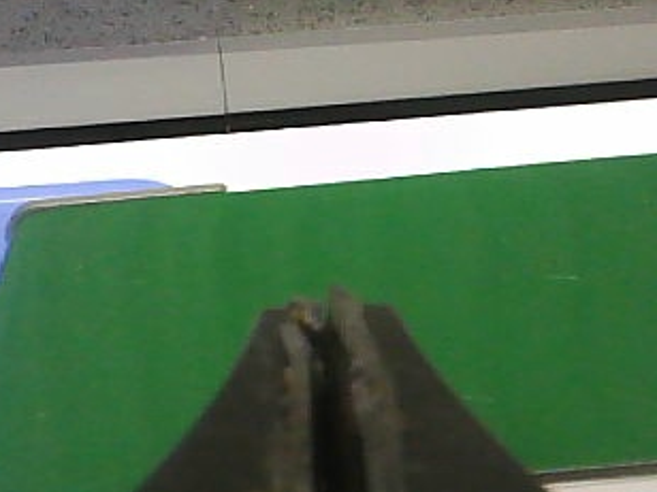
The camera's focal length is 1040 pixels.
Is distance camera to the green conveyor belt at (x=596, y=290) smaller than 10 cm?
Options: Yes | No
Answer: No
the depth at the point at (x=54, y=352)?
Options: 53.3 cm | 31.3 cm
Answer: 31.3 cm
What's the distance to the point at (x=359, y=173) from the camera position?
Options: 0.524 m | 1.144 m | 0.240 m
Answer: 0.524 m
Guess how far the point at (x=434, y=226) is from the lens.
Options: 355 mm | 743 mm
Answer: 355 mm
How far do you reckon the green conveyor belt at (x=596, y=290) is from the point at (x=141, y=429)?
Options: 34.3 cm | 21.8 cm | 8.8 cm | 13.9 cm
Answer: 13.9 cm
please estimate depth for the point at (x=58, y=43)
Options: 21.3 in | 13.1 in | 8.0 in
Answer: 21.3 in
